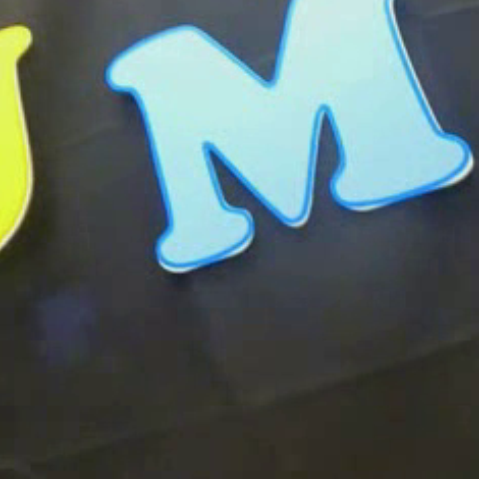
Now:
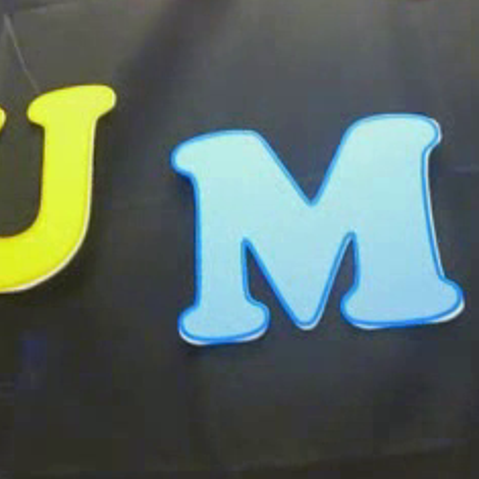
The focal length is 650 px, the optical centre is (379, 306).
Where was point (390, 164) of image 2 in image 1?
[350, 22]
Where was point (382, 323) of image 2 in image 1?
[383, 199]
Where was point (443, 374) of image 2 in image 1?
[468, 246]
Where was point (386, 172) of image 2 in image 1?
[348, 32]
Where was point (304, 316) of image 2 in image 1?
[293, 212]
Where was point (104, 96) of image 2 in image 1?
[19, 36]
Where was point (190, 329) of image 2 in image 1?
[171, 256]
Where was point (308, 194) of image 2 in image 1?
[265, 77]
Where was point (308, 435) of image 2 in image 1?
[332, 349]
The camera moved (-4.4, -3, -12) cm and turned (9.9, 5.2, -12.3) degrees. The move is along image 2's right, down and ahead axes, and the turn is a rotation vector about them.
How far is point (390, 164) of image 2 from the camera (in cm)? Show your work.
In image 1: (350, 22)
Lens distortion: too large to triangulate
Depth by eye ≈ 80.8 cm
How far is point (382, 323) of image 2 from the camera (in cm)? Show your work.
In image 1: (383, 199)
Lens distortion: too large to triangulate
Depth by eye ≈ 78.0 cm
